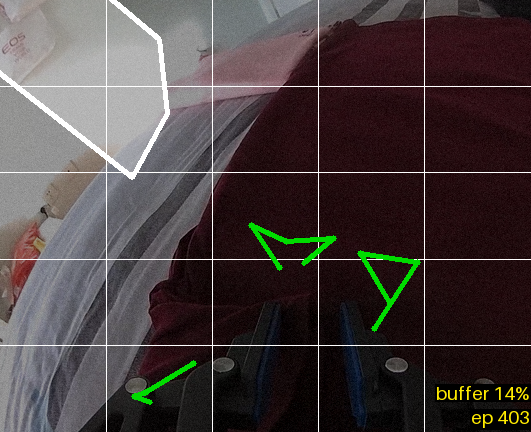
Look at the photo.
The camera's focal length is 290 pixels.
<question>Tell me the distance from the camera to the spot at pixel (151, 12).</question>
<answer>The z-distance from the camera to the spot at pixel (151, 12) is 144.2 cm.</answer>
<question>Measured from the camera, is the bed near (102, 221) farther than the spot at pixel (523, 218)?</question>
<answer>yes</answer>
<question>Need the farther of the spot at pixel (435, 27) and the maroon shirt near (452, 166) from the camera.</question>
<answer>Comparing the maroon shirt near (452, 166) and the spot at pixel (435, 27), the more distant object is the spot at pixel (435, 27).</answer>
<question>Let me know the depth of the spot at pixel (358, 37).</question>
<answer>The range from the camera to the spot at pixel (358, 37) is 32.2 cm.</answer>
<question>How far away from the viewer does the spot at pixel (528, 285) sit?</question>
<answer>The distance from the camera to the spot at pixel (528, 285) is 7.7 cm.</answer>
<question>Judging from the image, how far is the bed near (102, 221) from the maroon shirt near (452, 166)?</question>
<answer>The bed near (102, 221) and the maroon shirt near (452, 166) are 34.5 cm apart.</answer>
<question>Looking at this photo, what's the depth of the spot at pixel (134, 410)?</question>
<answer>The spot at pixel (134, 410) is at a depth of 5.6 cm.</answer>
